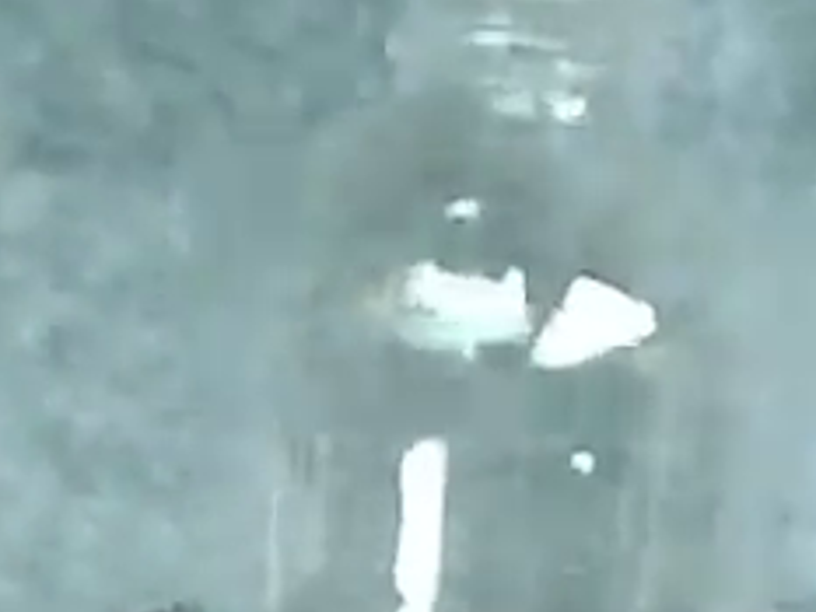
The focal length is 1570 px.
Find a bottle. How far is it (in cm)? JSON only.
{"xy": [548, 333], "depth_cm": 12.3}
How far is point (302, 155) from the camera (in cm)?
12.5
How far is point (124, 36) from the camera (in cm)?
12.2
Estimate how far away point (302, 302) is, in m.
0.126
